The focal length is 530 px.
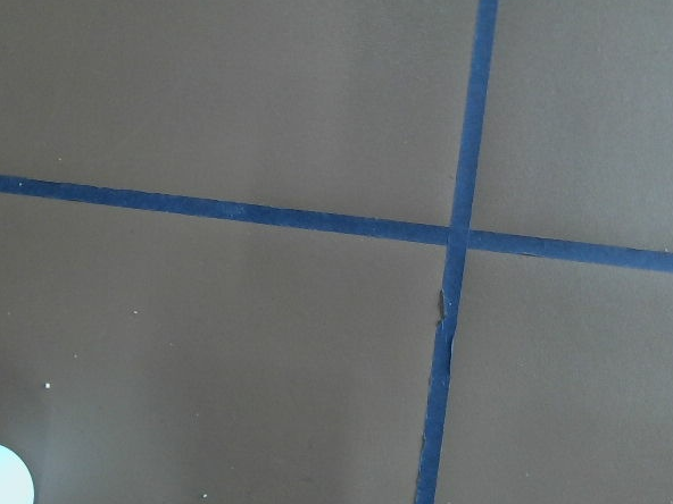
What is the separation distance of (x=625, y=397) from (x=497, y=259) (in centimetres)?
9.7

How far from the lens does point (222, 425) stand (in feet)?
0.936

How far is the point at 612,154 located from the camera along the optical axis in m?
0.275

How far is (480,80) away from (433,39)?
33 millimetres

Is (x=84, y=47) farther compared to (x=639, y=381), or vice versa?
(x=84, y=47)

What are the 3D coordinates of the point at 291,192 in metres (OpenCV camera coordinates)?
(-0.024, -0.032, 0.286)

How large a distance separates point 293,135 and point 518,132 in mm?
119

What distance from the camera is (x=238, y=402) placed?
0.935 feet

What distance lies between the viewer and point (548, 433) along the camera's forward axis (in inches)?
10.79

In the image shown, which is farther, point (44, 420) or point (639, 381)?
point (44, 420)

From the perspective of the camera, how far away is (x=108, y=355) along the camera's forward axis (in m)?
0.290

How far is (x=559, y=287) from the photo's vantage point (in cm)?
27.5

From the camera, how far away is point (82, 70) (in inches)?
11.60

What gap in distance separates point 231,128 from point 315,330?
0.393 feet

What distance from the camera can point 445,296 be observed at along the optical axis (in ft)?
0.915

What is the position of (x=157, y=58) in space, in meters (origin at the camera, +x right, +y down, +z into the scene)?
(-0.100, -0.108, 0.292)

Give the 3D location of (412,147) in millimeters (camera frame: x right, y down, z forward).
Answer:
(40, -56, 282)

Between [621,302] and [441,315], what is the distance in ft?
0.301

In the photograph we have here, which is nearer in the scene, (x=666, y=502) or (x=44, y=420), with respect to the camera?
(x=666, y=502)

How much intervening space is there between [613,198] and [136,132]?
258 mm

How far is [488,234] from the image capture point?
0.913ft
